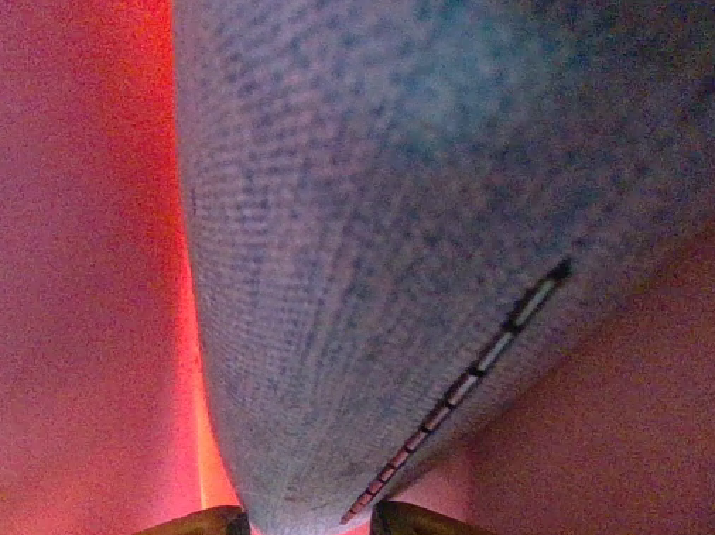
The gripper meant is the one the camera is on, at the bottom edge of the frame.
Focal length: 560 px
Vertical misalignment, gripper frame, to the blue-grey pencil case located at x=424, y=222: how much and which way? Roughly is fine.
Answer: Up 59 millimetres.
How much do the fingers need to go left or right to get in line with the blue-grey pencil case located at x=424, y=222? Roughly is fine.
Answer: Right 10 millimetres.
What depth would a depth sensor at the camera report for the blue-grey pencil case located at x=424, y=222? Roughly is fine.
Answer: 49 millimetres.
